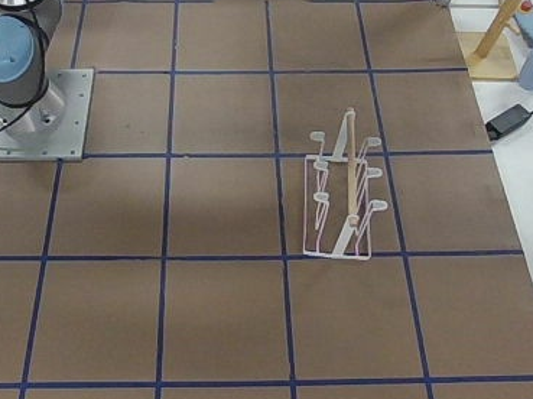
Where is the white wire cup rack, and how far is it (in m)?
(334, 211), 1.105 m
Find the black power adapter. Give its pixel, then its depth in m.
(519, 114), 1.301 m
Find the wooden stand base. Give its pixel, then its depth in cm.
(491, 52), 139.5 cm
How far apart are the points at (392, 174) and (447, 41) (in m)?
0.438
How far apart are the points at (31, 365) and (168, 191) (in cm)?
42.6
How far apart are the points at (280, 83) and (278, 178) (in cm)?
26.6
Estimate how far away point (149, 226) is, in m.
1.096
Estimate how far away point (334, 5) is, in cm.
140.9
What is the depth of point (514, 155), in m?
1.265
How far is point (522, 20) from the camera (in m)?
1.445
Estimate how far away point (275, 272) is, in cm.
104.6
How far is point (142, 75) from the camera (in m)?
1.298
